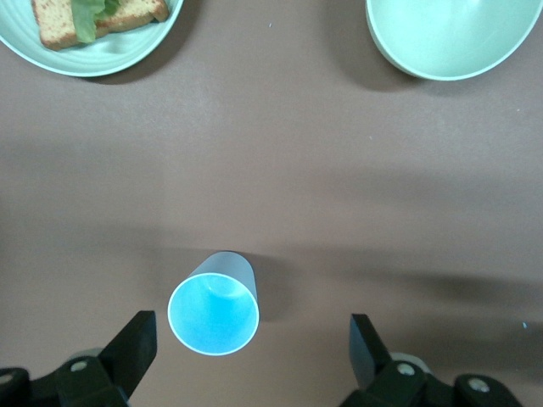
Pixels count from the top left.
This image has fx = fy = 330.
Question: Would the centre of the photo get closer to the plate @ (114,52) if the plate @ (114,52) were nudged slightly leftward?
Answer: no

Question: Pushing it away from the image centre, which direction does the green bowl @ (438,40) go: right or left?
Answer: right

